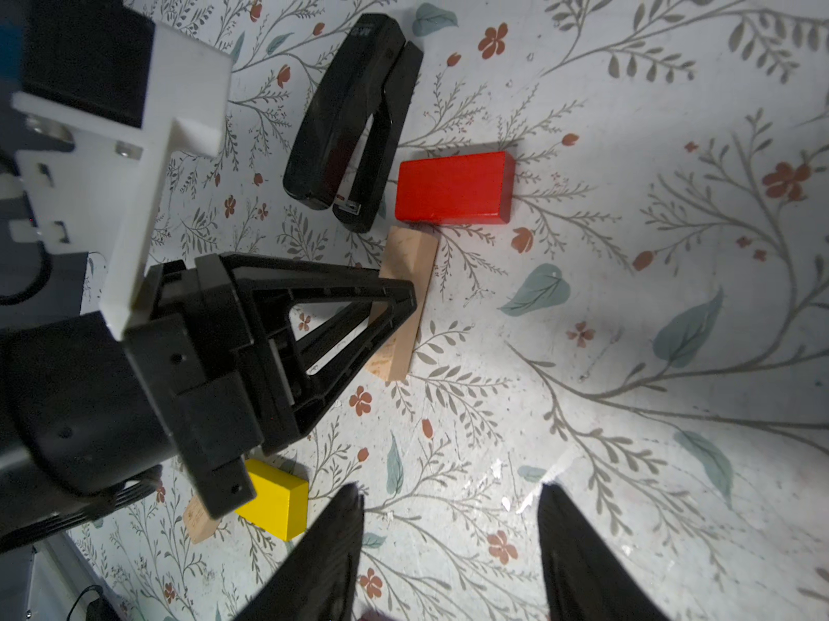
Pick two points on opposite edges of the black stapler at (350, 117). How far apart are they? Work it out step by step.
Actual size ≈ 4.9 cm
Opposite edges: (309, 105), (400, 132)
Size in pixels = √((400 - 309)² + (132 - 105)²) = 95 px
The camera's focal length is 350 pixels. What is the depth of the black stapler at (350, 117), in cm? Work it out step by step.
Depth = focal length × actual size / size in pixels = 350 × 4.9 / 95 = 18.1 cm
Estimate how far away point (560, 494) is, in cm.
8.6
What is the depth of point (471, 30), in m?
0.19
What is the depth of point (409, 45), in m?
0.19
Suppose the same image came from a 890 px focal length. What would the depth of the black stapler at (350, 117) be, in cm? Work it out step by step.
Depth = focal length × actual size / size in pixels = 890 × 4.9 / 95 = 45.9 cm
